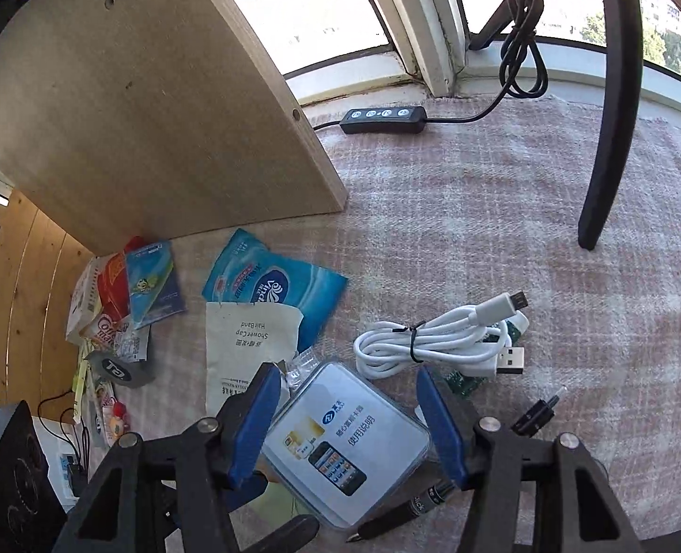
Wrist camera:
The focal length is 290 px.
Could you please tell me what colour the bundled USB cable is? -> The bundled USB cable is white.
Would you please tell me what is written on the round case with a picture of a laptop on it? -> The case actually shows a picture of a phone rather than a laptop, and it is squarish with rounded corners, with Chinese writing on it.
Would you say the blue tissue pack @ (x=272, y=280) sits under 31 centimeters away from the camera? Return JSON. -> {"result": true}
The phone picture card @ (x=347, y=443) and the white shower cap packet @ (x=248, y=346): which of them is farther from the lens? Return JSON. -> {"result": "white shower cap packet"}
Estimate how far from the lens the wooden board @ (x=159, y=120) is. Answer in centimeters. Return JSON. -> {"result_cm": 14.0}
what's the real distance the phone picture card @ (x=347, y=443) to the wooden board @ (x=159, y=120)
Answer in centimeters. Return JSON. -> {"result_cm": 21.4}
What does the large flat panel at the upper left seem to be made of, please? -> Wood or a wood-based board
